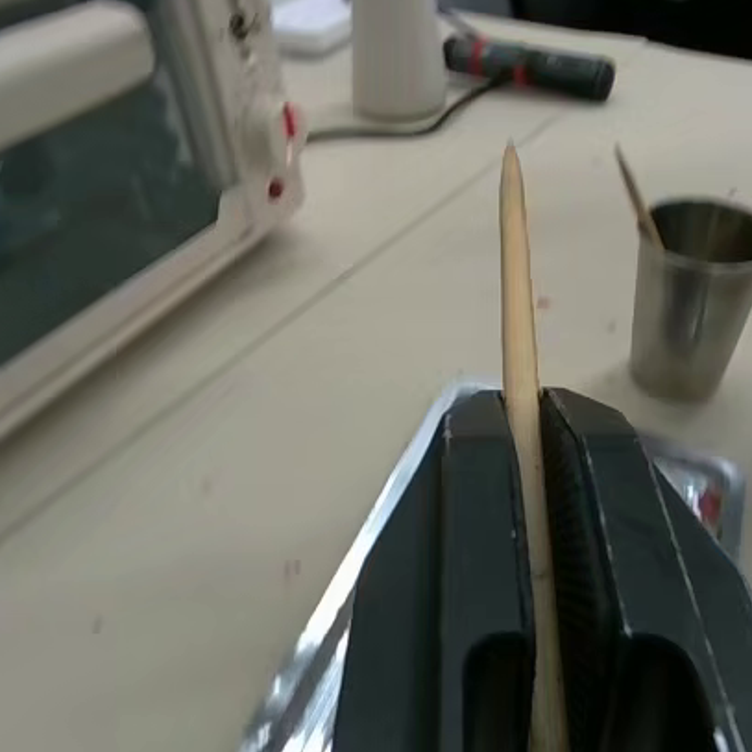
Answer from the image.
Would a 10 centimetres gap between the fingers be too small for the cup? no
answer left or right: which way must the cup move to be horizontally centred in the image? left
